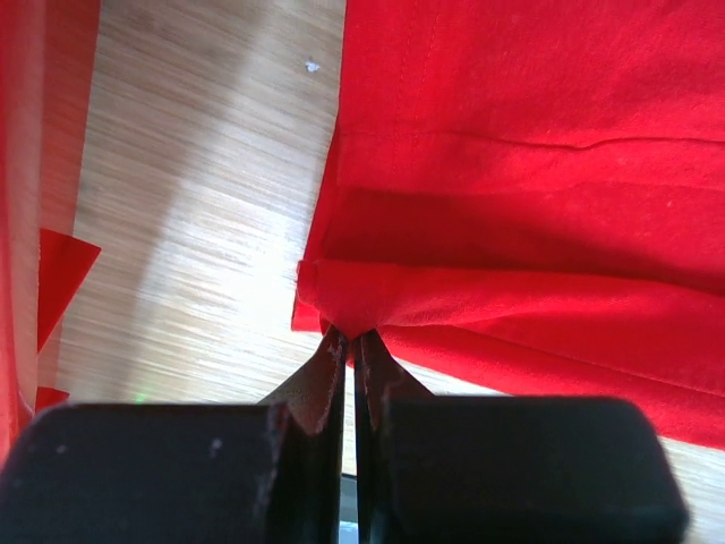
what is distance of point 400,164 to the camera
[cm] 14.2 cm
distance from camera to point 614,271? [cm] 16.6 cm
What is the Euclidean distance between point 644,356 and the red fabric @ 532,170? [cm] 10.2 cm
